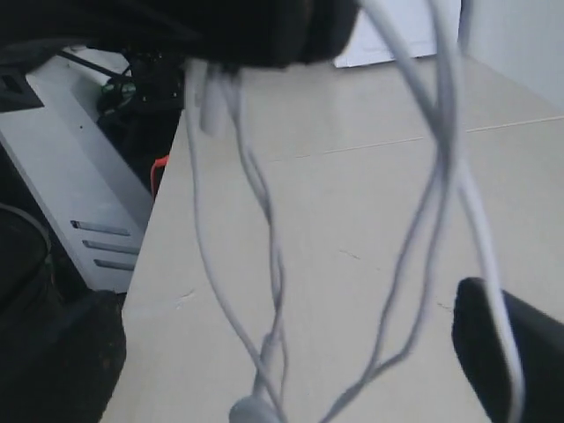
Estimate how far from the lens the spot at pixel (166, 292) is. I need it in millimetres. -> ~490 mm
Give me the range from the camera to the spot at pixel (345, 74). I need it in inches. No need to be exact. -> ~40 in
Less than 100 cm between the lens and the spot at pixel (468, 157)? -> yes
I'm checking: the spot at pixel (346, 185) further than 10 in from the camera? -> yes
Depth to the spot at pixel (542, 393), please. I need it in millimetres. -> ~84 mm
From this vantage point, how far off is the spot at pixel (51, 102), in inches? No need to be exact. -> ~44 in
